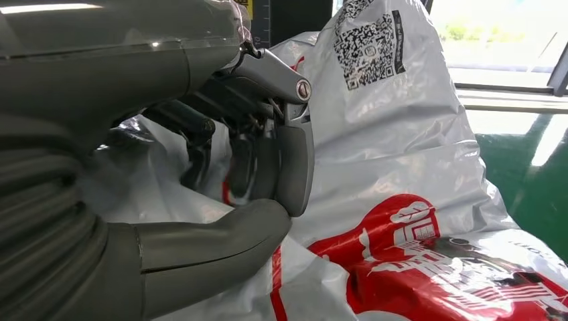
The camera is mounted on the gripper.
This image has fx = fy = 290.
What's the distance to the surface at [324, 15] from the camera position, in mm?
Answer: 250 millimetres
